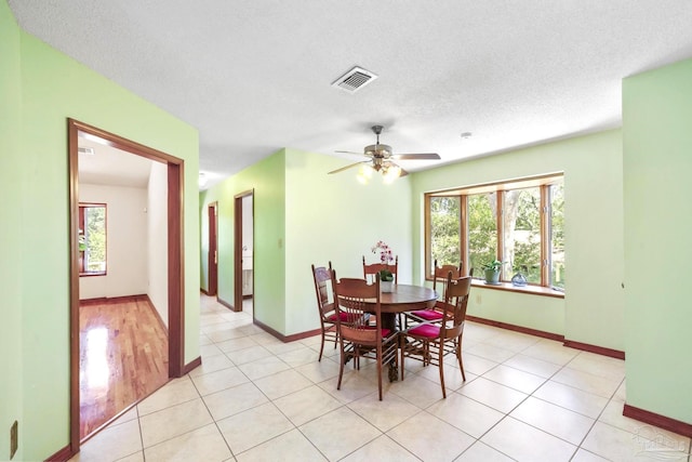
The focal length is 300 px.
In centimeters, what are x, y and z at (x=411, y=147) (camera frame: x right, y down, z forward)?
(85, -108, 384)

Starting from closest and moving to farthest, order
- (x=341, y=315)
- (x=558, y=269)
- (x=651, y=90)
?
(x=651, y=90)
(x=341, y=315)
(x=558, y=269)

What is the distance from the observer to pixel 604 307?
3.29 metres

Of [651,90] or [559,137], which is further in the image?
[559,137]

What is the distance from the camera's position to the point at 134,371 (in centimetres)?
299

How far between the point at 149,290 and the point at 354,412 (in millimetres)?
5693

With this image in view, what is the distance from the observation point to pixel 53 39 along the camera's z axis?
1699 mm

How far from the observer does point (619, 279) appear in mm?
3205

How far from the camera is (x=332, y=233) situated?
420cm

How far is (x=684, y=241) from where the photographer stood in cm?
198

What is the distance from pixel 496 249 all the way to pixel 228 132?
13.7 ft

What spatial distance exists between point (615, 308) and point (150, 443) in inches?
175

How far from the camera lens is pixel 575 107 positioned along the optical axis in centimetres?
266

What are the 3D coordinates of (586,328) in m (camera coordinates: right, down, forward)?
(2.78, 1.12, 3.41)

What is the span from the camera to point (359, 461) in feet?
5.79

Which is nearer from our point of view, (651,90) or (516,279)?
(651,90)

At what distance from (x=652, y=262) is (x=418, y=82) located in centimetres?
210

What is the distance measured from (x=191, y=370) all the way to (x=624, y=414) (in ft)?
12.1

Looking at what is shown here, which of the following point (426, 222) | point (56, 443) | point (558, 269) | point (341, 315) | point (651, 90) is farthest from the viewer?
point (426, 222)

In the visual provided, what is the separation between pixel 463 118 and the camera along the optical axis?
9.47 ft

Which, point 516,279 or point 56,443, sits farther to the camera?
point 516,279

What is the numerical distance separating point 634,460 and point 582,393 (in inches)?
32.0

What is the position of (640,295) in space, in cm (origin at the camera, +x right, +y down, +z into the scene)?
(214, 47, 214)
